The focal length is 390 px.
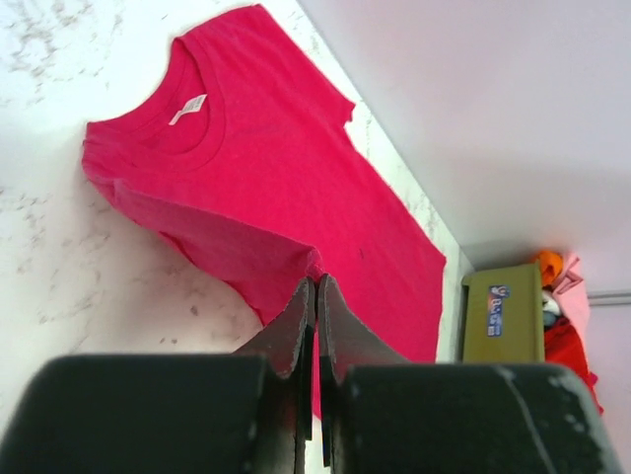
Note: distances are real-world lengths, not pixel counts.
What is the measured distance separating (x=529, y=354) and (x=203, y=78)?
700 mm

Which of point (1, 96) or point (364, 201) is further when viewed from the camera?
point (364, 201)

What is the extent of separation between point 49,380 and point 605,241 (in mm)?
976

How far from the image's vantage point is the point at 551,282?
30.86 inches

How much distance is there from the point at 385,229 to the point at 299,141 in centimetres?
23.3

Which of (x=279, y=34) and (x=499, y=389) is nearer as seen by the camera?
(x=499, y=389)

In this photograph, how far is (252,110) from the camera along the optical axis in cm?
47.1

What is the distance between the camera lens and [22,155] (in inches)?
11.19

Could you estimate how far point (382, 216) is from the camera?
67.2cm

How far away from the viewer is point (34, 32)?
30.4 cm

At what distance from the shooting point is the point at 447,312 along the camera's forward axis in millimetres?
818

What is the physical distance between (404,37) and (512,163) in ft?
1.010

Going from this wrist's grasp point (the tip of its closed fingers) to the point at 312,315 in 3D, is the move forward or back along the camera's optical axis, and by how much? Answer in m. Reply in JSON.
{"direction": "back", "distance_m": 0.042}

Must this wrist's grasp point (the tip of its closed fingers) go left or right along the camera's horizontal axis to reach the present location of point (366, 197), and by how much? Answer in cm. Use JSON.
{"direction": "right", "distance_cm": 7.6}

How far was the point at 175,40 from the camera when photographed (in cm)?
40.1

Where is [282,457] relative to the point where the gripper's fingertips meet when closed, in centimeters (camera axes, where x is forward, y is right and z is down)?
(-9.2, -0.4, 1.4)

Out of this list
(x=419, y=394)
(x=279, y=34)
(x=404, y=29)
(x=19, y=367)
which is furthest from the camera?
(x=404, y=29)

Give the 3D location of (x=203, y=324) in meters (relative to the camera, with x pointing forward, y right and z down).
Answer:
(0.377, -0.115, 0.084)

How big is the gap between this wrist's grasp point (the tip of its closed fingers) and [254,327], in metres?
0.294

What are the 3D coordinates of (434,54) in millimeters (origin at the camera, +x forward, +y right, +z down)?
(597, 176, -286)

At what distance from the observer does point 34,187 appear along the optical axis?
0.286 metres

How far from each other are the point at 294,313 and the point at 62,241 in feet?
0.889

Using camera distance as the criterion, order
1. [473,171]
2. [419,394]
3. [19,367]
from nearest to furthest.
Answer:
[419,394] → [19,367] → [473,171]

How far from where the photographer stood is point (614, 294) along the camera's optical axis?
0.905 metres

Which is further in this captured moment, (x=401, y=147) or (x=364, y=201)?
(x=401, y=147)

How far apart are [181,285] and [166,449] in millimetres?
358

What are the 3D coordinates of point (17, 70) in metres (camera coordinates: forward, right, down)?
(0.291, -0.231, -0.128)
